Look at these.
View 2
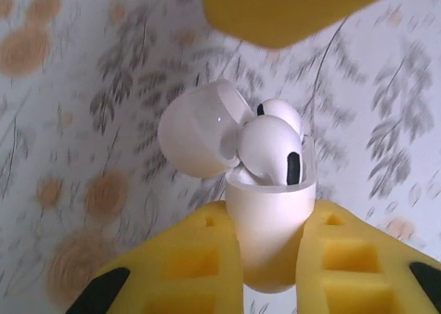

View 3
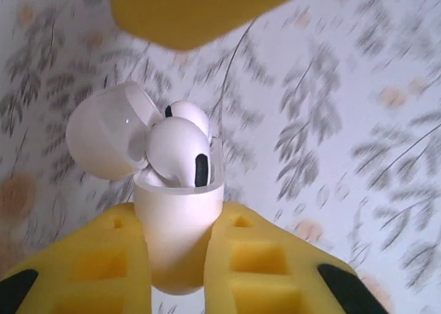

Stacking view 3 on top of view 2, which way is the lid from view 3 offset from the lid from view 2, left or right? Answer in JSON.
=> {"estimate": "left"}
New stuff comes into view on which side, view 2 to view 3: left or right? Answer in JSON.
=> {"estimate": "right"}
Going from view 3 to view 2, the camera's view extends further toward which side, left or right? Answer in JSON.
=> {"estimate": "left"}
